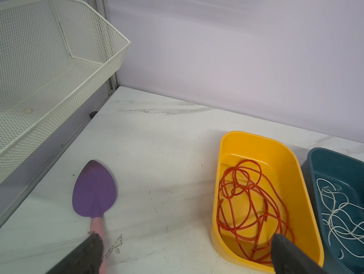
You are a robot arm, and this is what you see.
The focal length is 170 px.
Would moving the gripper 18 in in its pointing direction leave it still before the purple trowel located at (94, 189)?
no
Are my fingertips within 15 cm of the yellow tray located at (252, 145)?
no
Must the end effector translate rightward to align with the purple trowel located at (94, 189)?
no
